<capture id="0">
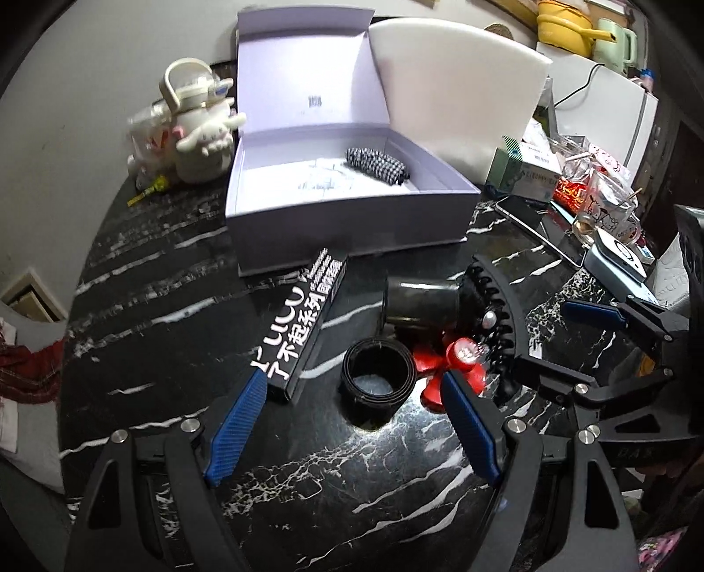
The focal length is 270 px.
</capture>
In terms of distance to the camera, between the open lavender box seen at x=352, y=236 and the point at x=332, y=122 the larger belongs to the point at x=332, y=122.
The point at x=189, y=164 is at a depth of 0.285 meters.
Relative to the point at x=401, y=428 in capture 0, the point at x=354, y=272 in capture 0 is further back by 0.080 meters.
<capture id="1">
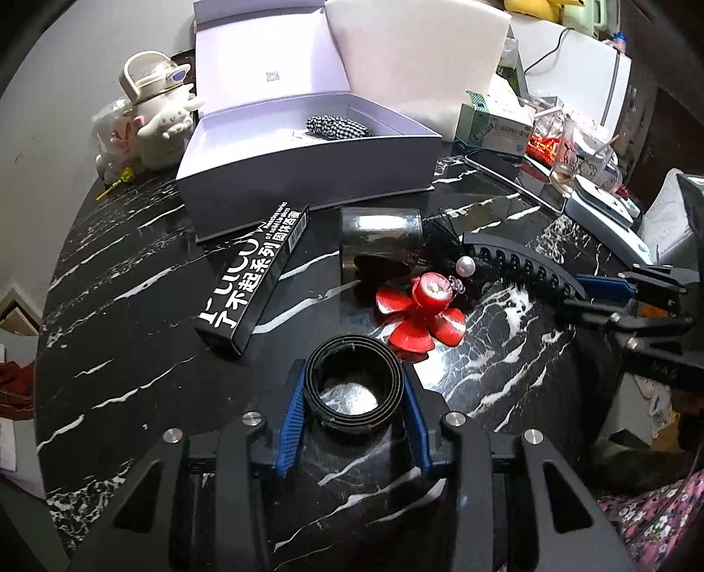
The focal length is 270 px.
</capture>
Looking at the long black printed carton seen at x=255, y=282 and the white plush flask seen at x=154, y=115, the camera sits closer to the long black printed carton.
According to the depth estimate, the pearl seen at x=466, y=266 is 0.140 meters from the camera.
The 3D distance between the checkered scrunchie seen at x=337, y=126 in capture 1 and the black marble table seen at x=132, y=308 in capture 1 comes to 0.302 meters.
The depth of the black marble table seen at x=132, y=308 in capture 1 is 0.149 meters.
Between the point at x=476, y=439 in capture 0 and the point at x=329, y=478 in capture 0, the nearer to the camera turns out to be the point at x=476, y=439 in capture 0.
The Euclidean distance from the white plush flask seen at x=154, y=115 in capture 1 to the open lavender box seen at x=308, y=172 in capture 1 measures 0.256 meters.
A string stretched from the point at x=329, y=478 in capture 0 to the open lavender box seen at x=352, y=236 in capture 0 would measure 0.176 meters.
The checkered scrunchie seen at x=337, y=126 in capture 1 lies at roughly 0.293 meters from the camera.
